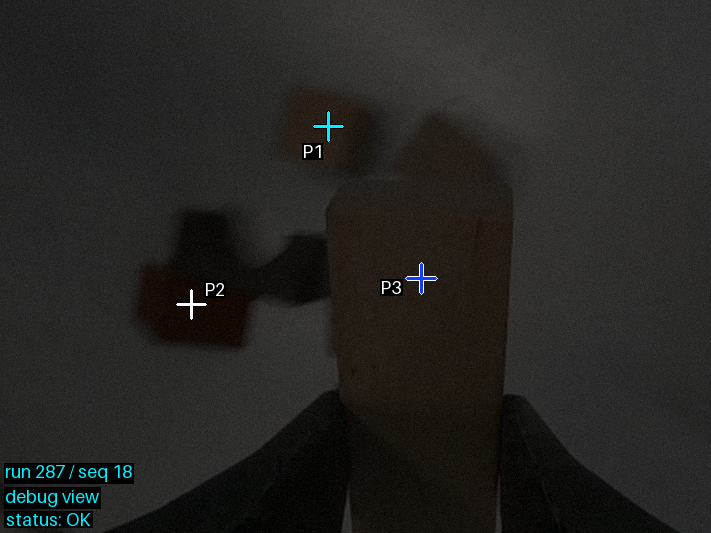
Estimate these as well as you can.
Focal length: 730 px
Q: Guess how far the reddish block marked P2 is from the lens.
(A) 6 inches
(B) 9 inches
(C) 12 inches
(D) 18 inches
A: C
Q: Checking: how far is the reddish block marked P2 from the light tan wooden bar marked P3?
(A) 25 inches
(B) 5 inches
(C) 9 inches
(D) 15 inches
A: C
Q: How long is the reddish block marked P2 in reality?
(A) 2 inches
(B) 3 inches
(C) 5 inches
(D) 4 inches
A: A
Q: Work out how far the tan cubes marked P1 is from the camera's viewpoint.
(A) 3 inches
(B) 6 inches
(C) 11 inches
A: C
